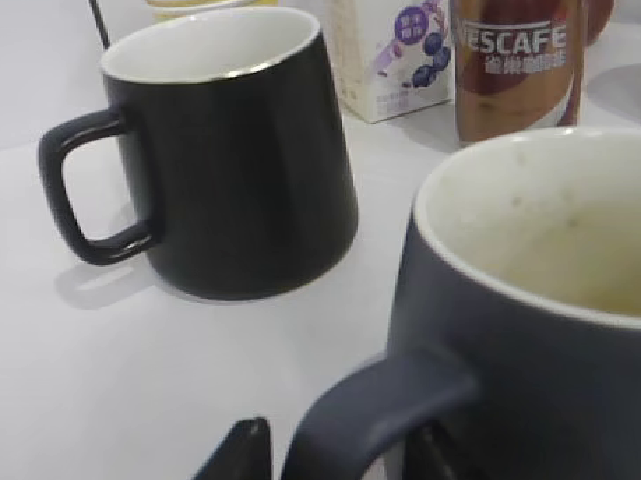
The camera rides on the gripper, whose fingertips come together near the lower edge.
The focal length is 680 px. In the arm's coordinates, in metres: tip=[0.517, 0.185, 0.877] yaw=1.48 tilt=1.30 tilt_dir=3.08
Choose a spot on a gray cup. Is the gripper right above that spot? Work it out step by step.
Gray cup: pixel (578, 316)
Spot straight below the gripper: (333, 464)
Gap right in the picture: about 0.039 m
Gap up in the picture: about 0.001 m
Picture right, in the arm's axes = (cos(yaw), sin(yaw)) = (cos(1.48), sin(1.48)) = (0.091, 0.996)
Picture up, in the arm's axes = (-sin(yaw), cos(yaw)) = (-0.996, 0.091)
Move = gap right * picture right + gap up * picture up = 0.039 * (0.091, 0.996) + 0.001 * (-0.996, 0.091) = (0.003, 0.039) m
New position = tip + move = (0.517, 0.185) + (0.003, 0.039) = (0.520, 0.224) m
Distance to move = sqrt(0.003^2 + 0.039^2) = 0.039 m
Lined up (within 0.02 m)? 0.039 >= 0.02, so no
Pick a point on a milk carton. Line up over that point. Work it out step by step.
Milk carton: pixel (390, 23)
Spot straight below the gripper: (333, 464)
Gap right in the picture: about 0.031 m
Gap up in the picture: about 0.292 m
Picture right, in the arm's axes = (cos(yaw), sin(yaw)) = (cos(1.48), sin(1.48)) = (0.091, 0.996)
Picture up, in the arm's axes = (-sin(yaw), cos(yaw)) = (-0.996, 0.091)
Move = gap right * picture right + gap up * picture up = 0.031 * (0.091, 0.996) + 0.292 * (-0.996, 0.091) = (-0.288, 0.057) m
New position = tip + move = (0.517, 0.185) + (-0.288, 0.057) = (0.229, 0.242) m
Distance to move = sqrt((-0.288)^2 + 0.057^2) = 0.294 m
Lined up before moving (within 0.02 m)? 0.294 >= 0.02, so no
